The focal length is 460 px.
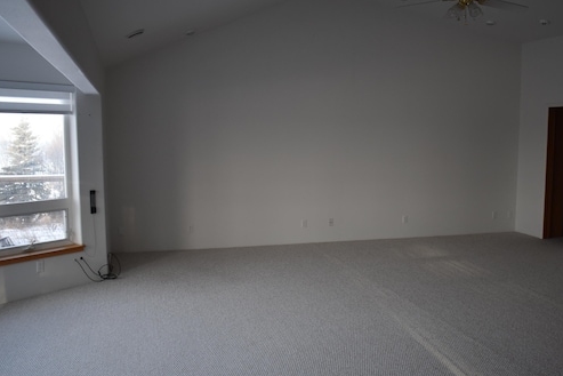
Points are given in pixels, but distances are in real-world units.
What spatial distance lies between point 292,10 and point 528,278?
478cm

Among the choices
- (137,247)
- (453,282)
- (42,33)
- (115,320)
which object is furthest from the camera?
(137,247)

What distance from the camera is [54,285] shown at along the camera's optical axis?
4.97m

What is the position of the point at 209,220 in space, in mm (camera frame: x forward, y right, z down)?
(6740, -1028, 462)

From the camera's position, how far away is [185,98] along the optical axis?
6.55 metres

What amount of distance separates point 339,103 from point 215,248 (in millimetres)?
2850

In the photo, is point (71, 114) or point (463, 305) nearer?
point (463, 305)

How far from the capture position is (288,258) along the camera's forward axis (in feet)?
20.2

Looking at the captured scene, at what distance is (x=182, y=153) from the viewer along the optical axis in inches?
259

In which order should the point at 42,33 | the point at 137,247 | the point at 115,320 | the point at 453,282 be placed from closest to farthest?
the point at 42,33
the point at 115,320
the point at 453,282
the point at 137,247

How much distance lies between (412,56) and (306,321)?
16.1 feet

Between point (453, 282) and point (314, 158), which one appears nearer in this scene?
point (453, 282)

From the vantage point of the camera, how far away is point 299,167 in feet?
22.8

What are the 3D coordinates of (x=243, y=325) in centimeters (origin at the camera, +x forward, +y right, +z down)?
(394, -32, 117)

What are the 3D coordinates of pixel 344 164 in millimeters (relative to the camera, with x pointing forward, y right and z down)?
(7090, 971, -368)

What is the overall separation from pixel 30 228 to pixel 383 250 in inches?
172

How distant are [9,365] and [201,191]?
3625mm

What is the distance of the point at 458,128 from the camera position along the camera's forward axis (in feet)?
24.4

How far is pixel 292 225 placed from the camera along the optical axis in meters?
7.02

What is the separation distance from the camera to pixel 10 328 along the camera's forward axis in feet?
13.0

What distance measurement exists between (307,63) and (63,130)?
3469mm

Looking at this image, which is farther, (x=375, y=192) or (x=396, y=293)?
(x=375, y=192)

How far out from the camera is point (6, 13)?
215cm
